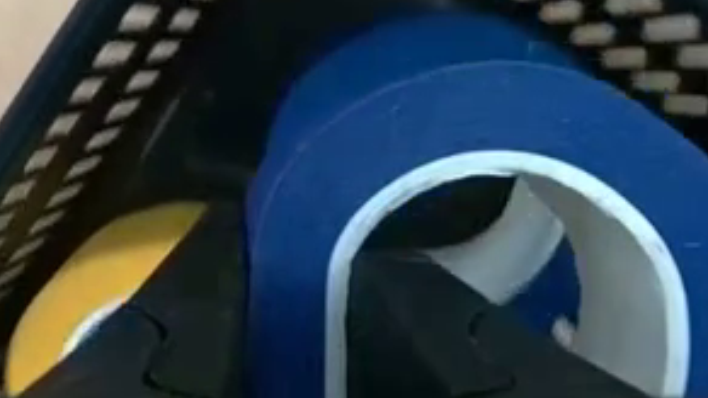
### Is distance camera to the surface at [597, 372] smaller than 5 inches? (yes/no)
yes

### Let me know the depth of the surface at [512, 78]. Measure in inches. No need to be exact.
Roughly 4 inches from the viewpoint.

### What depth would a depth sensor at the camera report for the surface at [551, 374] in inches? No need to be exact.
The surface at [551, 374] sits about 3 inches away.

### Given the surface at [183, 95] and the surface at [284, 209], return the one closer to the camera.
Looks like the surface at [284, 209].

### How do the surface at [631, 146] and the surface at [214, 141] compare, which is closer to the camera?
The surface at [631, 146] is the nearer one.

### How distant is the surface at [284, 209] from the surface at [183, 95] in inches? No need to be exact.
Just about 3 inches.

